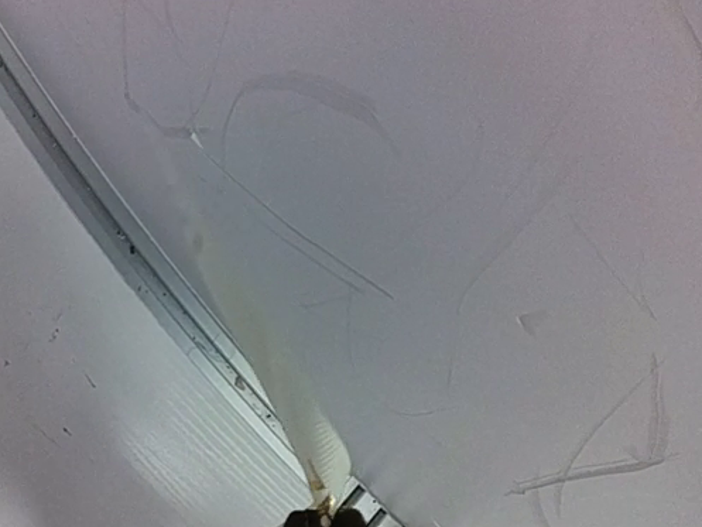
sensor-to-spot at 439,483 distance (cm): 24.5
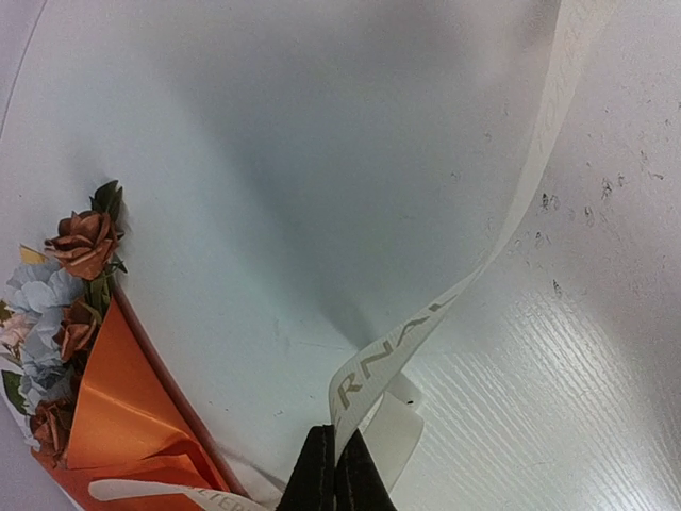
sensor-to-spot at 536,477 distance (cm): 14.4
